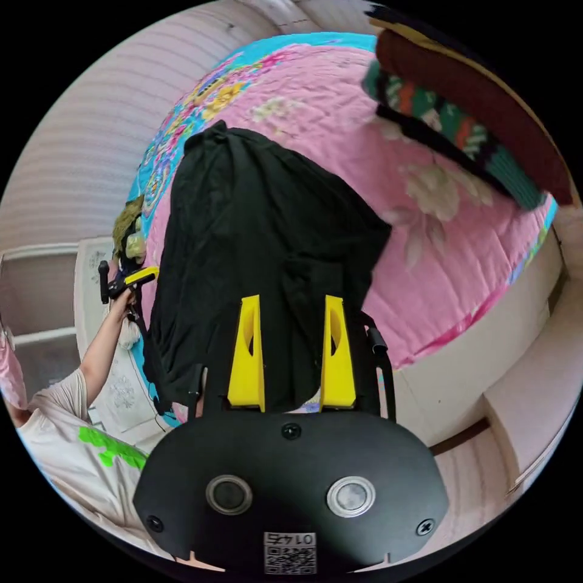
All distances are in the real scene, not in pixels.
The point at [415, 305] and the point at [285, 306] sit about 230 mm from each other.
In camera coordinates, the point at [163, 320] has a depth of 602 mm.
The camera's distance to the point at [415, 305] comes out to 226 mm.
From where the picture was taken, the point at [287, 233] is about 309 mm away.
The point at [308, 367] lies at roughly 312 mm from the camera.
distance from the point at [242, 180] to the point at [308, 367] is roughly 442 mm
Looking through the camera, the point at [282, 189] is about 299 mm away.
